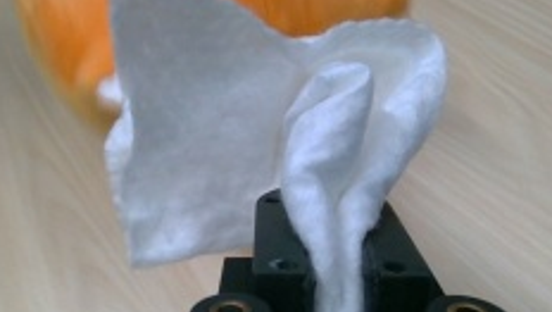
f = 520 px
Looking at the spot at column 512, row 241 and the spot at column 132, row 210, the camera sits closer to the spot at column 132, row 210.
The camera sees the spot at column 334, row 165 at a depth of 9.0cm.
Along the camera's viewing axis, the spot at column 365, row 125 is 9.3cm out.
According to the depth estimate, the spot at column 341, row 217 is 8.8cm from the camera.
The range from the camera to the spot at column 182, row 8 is 9.3cm.
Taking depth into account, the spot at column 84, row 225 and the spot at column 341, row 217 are 16.8cm apart.
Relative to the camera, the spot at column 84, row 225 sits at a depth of 22.4cm.
